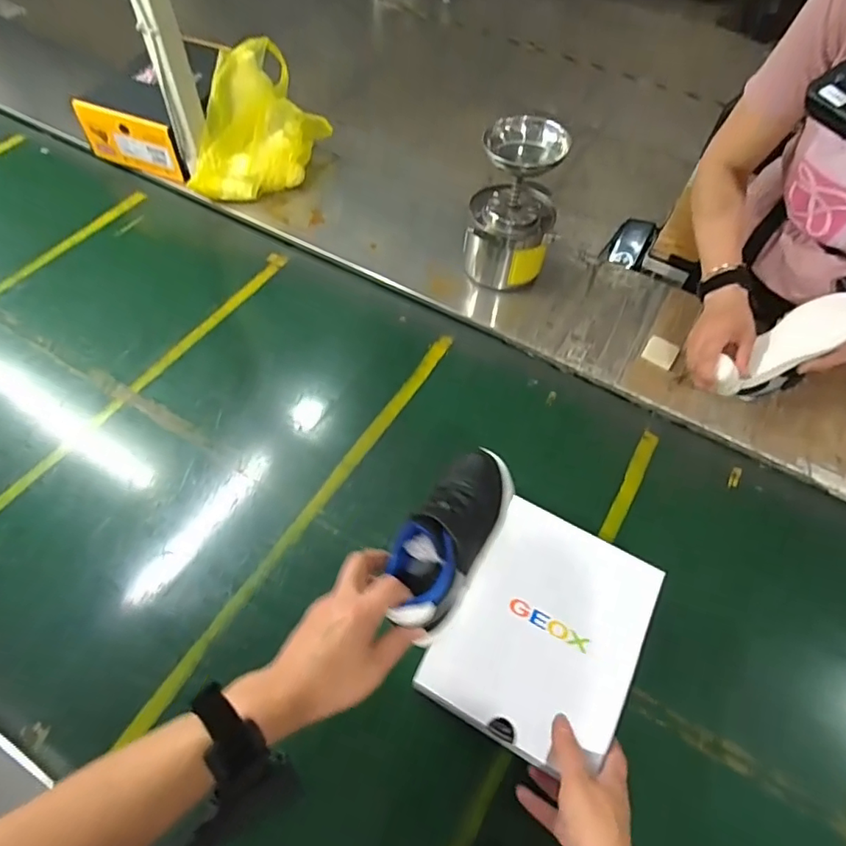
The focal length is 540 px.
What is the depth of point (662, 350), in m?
0.861
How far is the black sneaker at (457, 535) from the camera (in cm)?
50.5
